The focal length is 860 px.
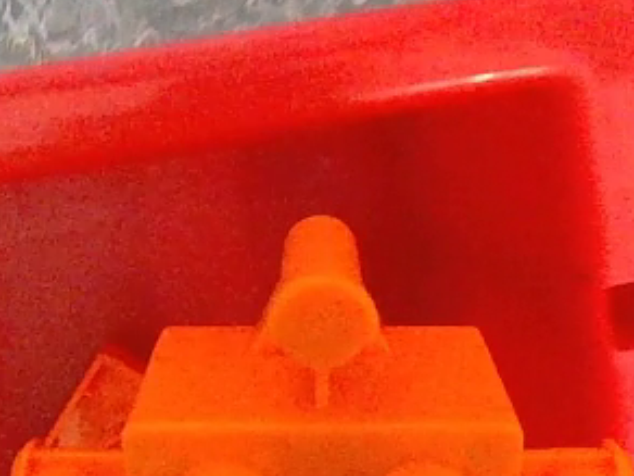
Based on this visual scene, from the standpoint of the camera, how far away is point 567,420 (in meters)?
0.098

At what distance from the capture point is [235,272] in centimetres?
15.7

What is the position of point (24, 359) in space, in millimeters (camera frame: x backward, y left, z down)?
(-155, 54, 23)

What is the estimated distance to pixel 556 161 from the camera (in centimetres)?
9.0

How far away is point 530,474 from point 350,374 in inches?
0.80

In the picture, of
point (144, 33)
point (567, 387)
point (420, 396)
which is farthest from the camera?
point (144, 33)

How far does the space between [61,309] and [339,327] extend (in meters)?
0.098

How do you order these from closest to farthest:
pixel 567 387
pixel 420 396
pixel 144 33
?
pixel 420 396 → pixel 567 387 → pixel 144 33

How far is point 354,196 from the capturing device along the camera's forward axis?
158 millimetres

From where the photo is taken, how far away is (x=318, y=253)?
0.248 ft

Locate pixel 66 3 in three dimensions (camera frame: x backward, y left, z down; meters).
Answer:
(-0.154, 0.045, -0.042)

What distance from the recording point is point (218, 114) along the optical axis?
3.22 inches

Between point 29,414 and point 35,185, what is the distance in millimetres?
42

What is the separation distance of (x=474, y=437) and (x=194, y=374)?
2.5 cm

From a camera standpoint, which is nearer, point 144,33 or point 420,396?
point 420,396

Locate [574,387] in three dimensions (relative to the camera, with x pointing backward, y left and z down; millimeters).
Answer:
(-95, -29, 17)

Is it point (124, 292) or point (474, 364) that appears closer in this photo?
point (474, 364)

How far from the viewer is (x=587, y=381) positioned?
9.3cm

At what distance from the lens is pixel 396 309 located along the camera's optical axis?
0.159m

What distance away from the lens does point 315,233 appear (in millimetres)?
82

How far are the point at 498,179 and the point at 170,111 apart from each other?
41 millimetres
